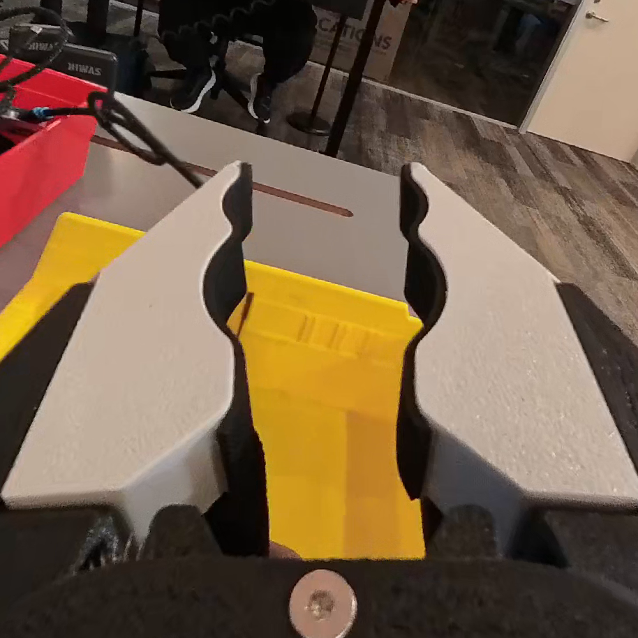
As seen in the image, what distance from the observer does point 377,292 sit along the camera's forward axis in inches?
23.36

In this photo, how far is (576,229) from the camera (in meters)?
2.814

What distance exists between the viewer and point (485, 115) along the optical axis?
405.7 cm

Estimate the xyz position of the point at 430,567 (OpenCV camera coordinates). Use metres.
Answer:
(0.011, 0.023, 0.058)

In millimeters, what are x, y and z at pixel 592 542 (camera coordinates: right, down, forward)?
(29, 22, 63)

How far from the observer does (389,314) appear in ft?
1.331

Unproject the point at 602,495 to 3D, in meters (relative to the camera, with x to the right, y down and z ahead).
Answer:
(0.032, 0.019, 0.067)

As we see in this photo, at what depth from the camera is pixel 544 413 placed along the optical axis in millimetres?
75

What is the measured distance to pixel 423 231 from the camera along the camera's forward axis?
0.105 m

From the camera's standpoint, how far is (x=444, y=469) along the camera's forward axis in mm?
75

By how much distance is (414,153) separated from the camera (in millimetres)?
3032

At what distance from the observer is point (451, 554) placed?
6.2cm
